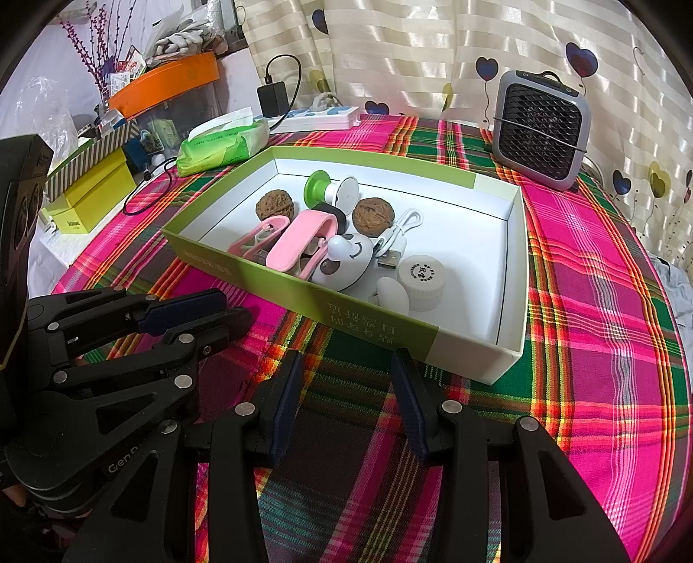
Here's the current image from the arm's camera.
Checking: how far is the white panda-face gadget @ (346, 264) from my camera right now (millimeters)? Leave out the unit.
141
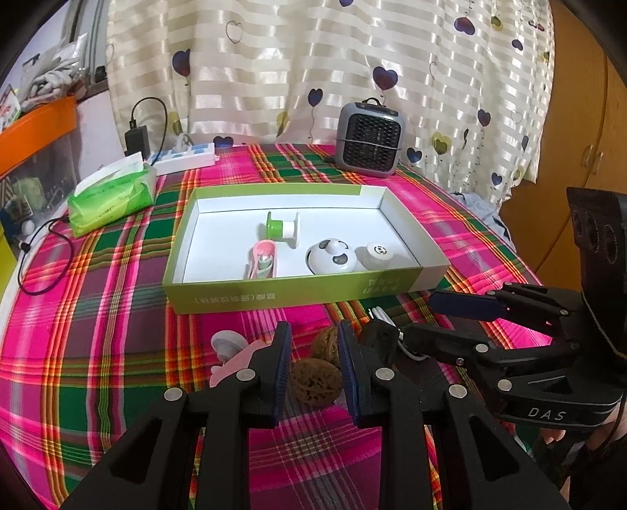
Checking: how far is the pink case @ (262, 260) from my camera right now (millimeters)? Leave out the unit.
196
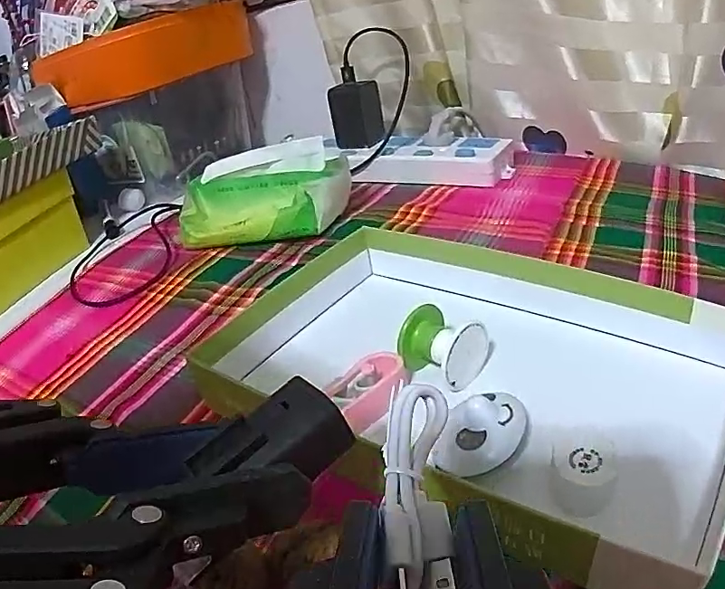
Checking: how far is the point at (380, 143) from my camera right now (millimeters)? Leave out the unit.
559
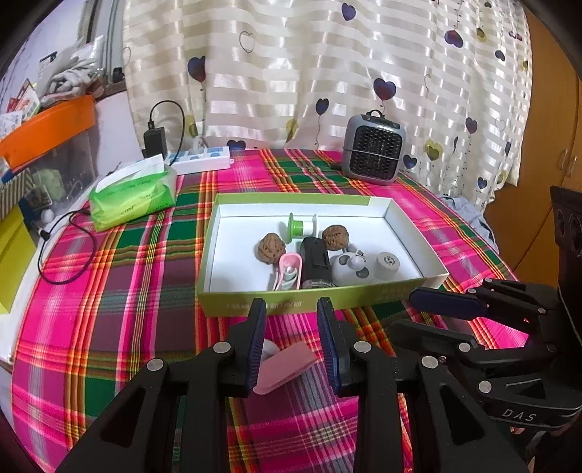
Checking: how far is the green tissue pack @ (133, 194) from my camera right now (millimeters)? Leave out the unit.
249
